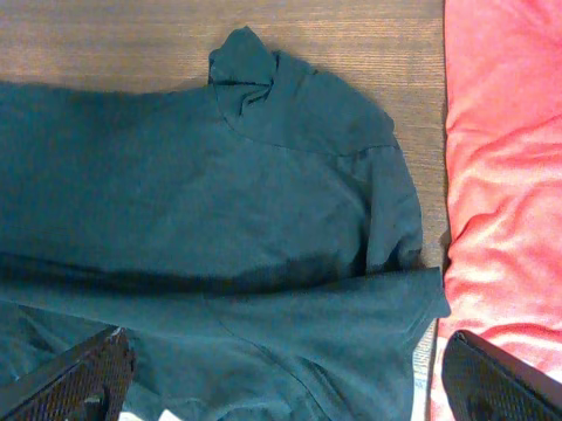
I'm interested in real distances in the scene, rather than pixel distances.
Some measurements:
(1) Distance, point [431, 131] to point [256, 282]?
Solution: 0.212 m
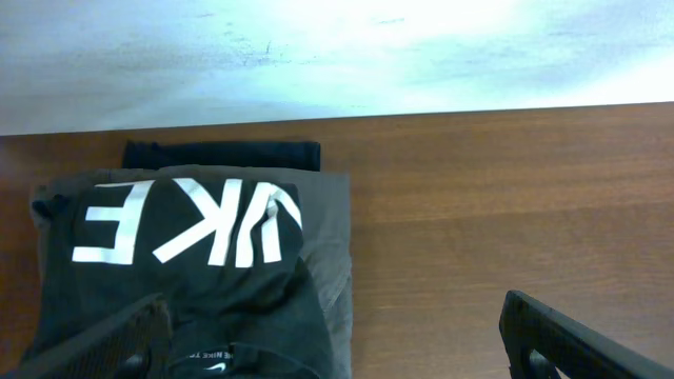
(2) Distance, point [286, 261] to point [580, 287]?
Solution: 0.362 m
